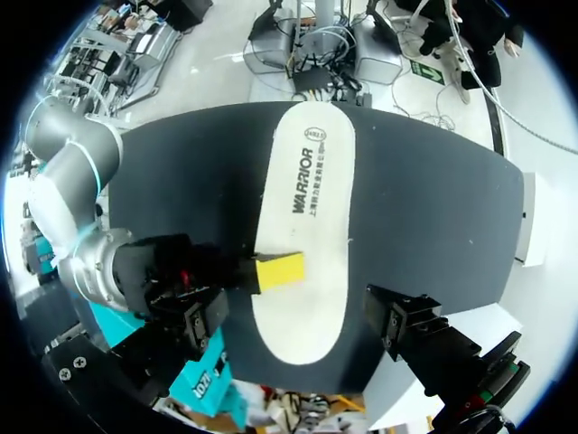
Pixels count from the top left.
For this photo, is the spot at (443,201) or the spot at (364,371) closer to the camera?
A) the spot at (364,371)
B) the spot at (443,201)
-> B) the spot at (443,201)
distance camera the spot at (213,72)
A) 94.6 cm
B) 54.6 cm
C) 31.5 cm
-> A) 94.6 cm
The spot at (142,177) closer than 20 cm to the lens?
A) No
B) Yes
-> A) No
Compute the depth of the spot at (396,101) in camera coordinates.
A) 48.3 cm
B) 86.3 cm
-> B) 86.3 cm
Is the spot at (428,209) more than 40 cm from where the picture was taken?
A) Yes
B) No
-> B) No
In this picture, how far from the camera is the spot at (383,163)?
A) 96.1 cm
B) 27.1 cm
C) 180.9 cm
D) 51.0 cm
-> B) 27.1 cm
Please determine how far apart the spot at (443,201) and the spot at (142,177) are.
A) 62.9 cm
B) 103.8 cm
C) 171.5 cm
-> A) 62.9 cm
